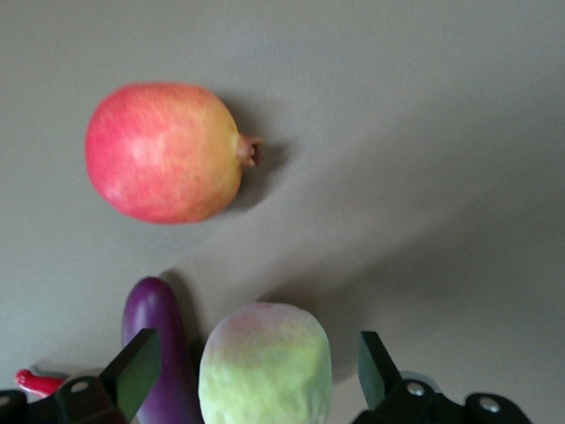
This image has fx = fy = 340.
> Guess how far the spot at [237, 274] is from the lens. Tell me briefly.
Its depth is about 227 mm.
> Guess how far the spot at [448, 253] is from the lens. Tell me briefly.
Its depth is about 200 mm.
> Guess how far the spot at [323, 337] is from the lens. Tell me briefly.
Its depth is about 180 mm.
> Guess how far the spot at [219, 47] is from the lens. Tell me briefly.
Its depth is about 209 mm.
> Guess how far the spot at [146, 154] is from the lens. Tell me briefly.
Its depth is about 149 mm.
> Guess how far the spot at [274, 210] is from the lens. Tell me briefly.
Its depth is about 217 mm.
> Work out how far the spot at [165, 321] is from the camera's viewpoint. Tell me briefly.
It's about 214 mm away.
